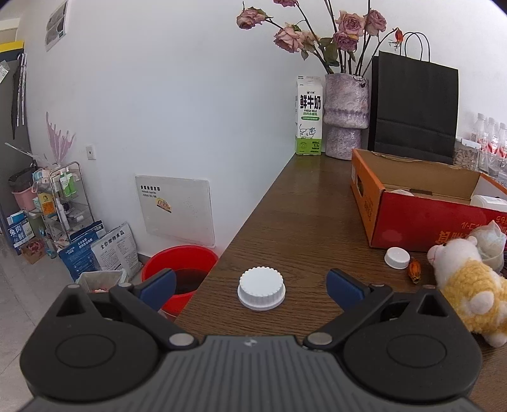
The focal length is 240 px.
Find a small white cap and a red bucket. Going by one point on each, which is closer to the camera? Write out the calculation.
Small white cap: pixel (261, 289), depth ≈ 18.4 cm
Red bucket: pixel (190, 262), depth ≈ 101.5 cm
Compare the depths: 18.4 < 101.5
Answer: small white cap
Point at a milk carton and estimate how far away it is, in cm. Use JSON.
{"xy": [309, 99], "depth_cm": 58.2}
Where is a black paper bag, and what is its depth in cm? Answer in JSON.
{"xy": [414, 95], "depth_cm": 46.3}
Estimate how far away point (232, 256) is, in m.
0.249
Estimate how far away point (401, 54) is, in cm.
47.5
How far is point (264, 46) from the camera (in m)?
0.628
